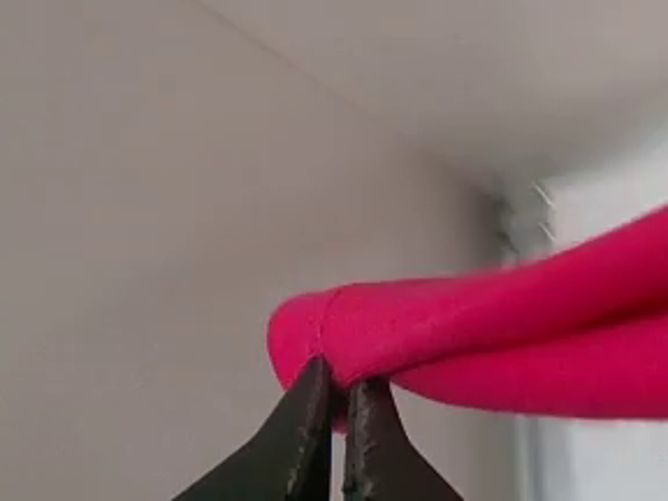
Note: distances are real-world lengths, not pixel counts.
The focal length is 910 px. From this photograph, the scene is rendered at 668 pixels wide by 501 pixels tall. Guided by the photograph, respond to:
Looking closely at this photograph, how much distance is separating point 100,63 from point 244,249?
0.123m

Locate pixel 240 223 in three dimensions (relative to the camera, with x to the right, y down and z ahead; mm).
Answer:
(-51, -15, 510)

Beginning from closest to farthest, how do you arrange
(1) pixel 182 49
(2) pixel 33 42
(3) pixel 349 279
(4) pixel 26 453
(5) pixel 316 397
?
(5) pixel 316 397 → (4) pixel 26 453 → (2) pixel 33 42 → (1) pixel 182 49 → (3) pixel 349 279

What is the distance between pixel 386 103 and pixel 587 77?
13.5cm

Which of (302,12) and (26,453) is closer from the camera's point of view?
(26,453)

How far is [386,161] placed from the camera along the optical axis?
0.635m

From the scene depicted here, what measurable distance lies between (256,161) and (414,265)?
6.03 inches

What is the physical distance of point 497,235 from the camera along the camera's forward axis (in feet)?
2.235

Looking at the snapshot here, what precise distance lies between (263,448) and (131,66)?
1.326 ft

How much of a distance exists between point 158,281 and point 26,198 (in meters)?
0.078

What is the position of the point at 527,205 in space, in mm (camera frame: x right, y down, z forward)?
(141, -33, 658)

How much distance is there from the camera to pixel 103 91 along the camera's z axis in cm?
46.0

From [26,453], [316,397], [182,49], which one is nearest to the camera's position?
[316,397]

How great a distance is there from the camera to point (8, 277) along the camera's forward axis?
39.4 centimetres

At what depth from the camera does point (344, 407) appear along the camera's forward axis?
4.90 inches

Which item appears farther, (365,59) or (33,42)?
(365,59)

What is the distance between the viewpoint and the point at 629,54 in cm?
56.8

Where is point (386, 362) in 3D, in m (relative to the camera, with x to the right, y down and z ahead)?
(0.009, 0.018, 0.147)

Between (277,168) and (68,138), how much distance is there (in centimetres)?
14.2

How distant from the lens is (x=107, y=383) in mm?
419

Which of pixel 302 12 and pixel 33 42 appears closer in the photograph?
pixel 33 42

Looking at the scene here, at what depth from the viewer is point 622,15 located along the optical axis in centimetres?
53.2

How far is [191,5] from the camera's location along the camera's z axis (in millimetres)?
524
